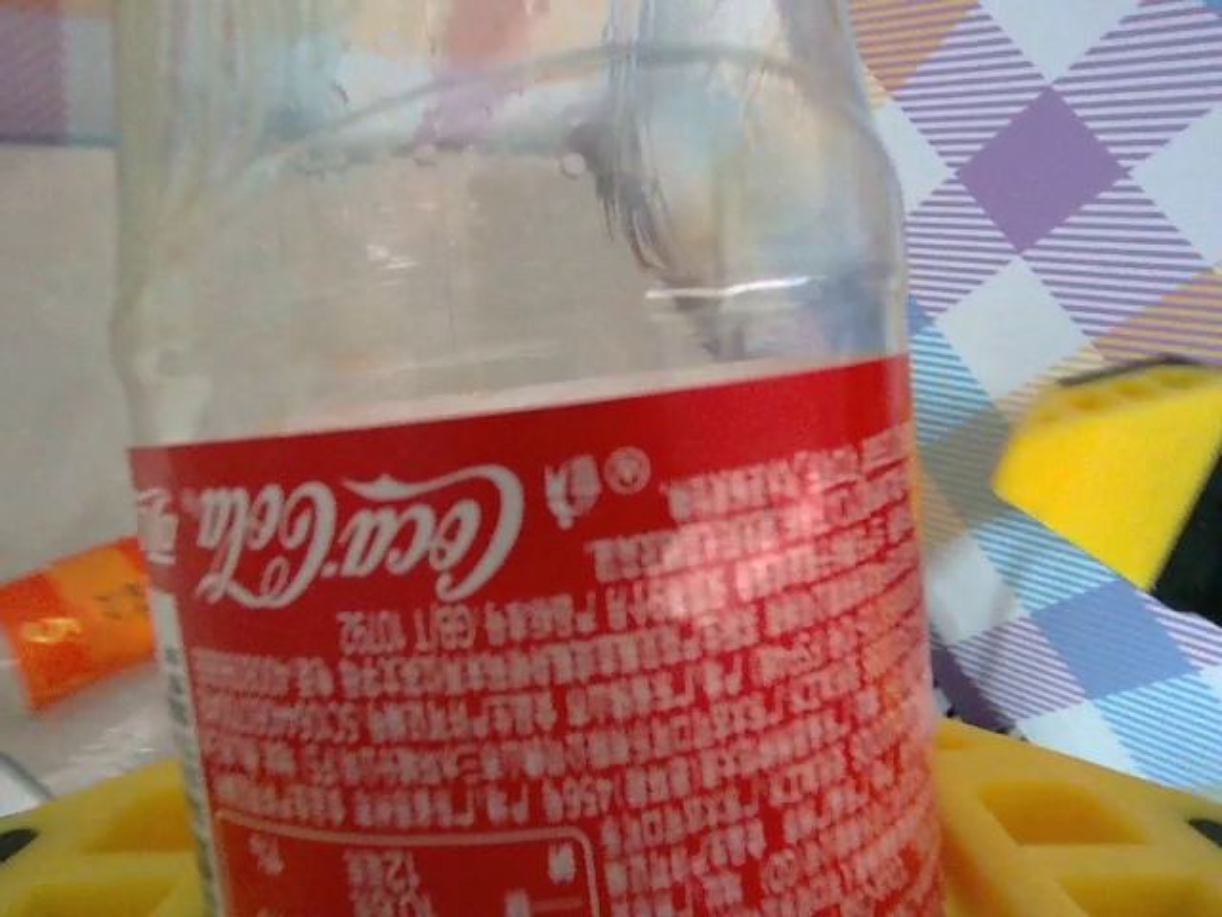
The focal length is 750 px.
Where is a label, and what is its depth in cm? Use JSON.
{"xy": [73, 619], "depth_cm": 31.1}
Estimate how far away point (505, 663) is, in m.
0.05
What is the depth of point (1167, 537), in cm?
18.5
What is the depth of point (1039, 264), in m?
0.60
